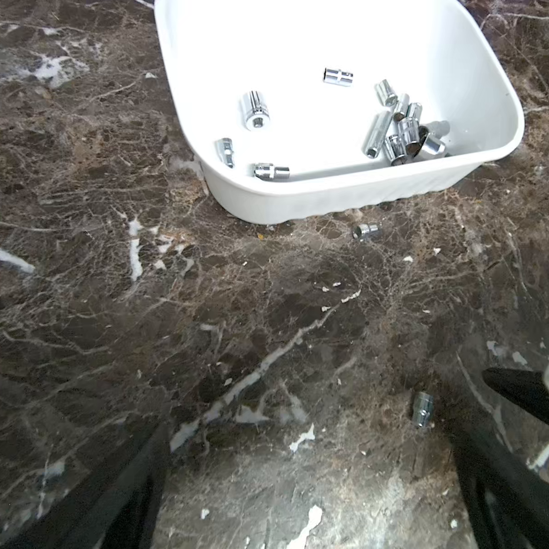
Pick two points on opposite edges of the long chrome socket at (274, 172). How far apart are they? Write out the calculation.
Physical size ≈ 2.6 cm
Opposite edges: (254, 172), (289, 172)
Size in the image = 289 − 254 = 35 px
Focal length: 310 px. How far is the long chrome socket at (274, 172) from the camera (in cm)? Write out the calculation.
Depth = focal length × physical size / size in the image = 310 × 2.6 / 35 = 23.0 cm
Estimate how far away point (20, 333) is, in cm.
16.7
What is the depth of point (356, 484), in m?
0.183
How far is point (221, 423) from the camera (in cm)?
17.6
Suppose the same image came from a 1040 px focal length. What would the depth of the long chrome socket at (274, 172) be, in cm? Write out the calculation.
Depth = focal length × physical size / size in the image = 1040 × 2.6 / 35 = 77.3 cm
